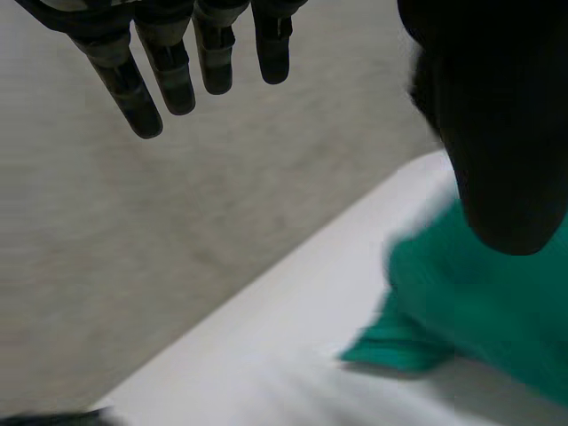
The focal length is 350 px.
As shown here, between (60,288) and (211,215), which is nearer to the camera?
(60,288)

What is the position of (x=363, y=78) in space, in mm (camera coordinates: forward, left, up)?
(905, -205, 359)

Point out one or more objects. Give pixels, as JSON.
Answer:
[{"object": "cloth", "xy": [479, 303]}]

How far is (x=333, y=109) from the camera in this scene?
861 mm

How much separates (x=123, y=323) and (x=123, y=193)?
24.0 cm

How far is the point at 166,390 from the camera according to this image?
19.53 inches

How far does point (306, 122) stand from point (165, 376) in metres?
0.603

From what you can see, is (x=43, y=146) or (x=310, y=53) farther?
(x=310, y=53)

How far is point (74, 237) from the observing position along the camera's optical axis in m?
0.613

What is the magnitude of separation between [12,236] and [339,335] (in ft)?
1.831

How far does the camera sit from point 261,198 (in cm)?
76.8

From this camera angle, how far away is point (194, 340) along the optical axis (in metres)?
0.623

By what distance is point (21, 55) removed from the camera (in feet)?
1.959

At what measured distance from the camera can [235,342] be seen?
516mm

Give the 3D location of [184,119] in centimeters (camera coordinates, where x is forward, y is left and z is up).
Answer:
(70.7, 20.5, 19.7)

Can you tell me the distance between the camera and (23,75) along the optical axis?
596 millimetres

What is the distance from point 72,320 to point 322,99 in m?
0.702

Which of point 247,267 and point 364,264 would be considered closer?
point 364,264
